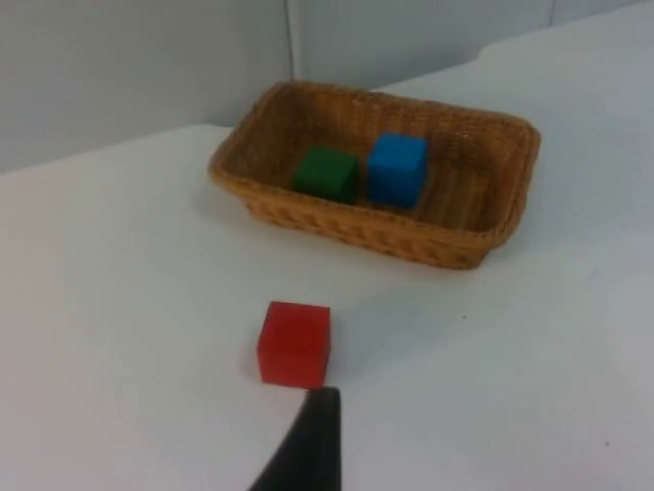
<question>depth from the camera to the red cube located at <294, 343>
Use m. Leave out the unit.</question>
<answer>0.473</answer>
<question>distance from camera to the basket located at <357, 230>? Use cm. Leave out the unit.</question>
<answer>58.3</answer>
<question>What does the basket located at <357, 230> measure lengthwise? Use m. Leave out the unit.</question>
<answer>0.296</answer>
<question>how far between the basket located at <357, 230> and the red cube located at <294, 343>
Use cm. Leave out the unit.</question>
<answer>15.1</answer>
